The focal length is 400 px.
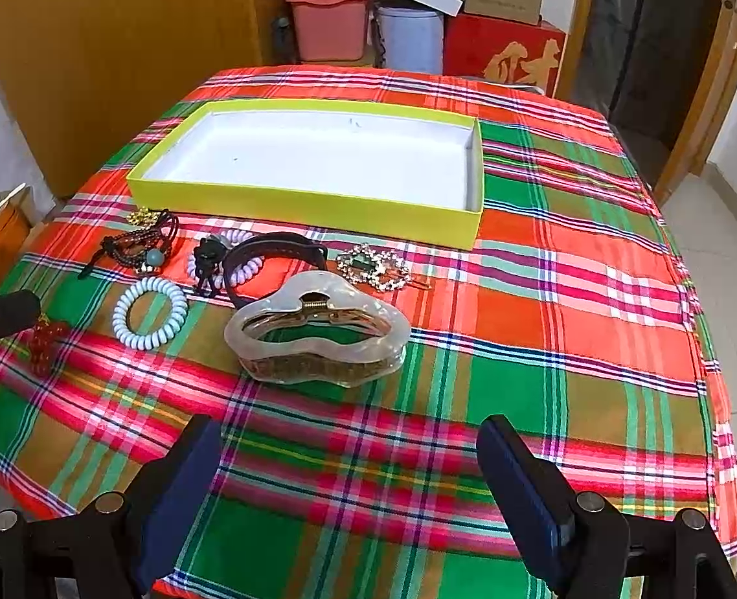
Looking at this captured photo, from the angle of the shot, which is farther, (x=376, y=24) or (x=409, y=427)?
(x=376, y=24)

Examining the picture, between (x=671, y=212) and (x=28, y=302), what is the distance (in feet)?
5.526

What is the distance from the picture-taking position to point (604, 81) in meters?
1.386

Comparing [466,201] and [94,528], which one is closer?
[94,528]

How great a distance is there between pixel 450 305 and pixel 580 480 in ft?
0.419

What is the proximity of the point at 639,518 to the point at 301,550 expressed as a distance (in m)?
0.140

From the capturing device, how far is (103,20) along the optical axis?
0.586m

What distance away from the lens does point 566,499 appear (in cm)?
7.1

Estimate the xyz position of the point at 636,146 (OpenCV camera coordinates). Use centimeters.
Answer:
(128.4, -74.2, 148.7)

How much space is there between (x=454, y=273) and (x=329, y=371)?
11.0 cm

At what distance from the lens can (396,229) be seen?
268 mm

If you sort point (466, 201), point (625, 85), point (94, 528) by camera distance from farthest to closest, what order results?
1. point (625, 85)
2. point (466, 201)
3. point (94, 528)

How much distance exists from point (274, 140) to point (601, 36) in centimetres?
171.0

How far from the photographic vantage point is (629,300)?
24.5 centimetres

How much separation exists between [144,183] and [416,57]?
3.247ft

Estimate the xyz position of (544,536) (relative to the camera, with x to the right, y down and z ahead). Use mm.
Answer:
(37, 48, 66)

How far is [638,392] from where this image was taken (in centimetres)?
20.0

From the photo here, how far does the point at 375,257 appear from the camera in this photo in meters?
0.259

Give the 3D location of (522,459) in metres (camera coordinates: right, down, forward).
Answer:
(0.038, 0.038, 0.086)

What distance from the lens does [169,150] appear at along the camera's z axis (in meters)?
0.323

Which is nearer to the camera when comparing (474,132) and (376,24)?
(474,132)

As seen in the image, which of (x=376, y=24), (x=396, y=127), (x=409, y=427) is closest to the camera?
(x=409, y=427)

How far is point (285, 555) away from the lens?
0.483 feet
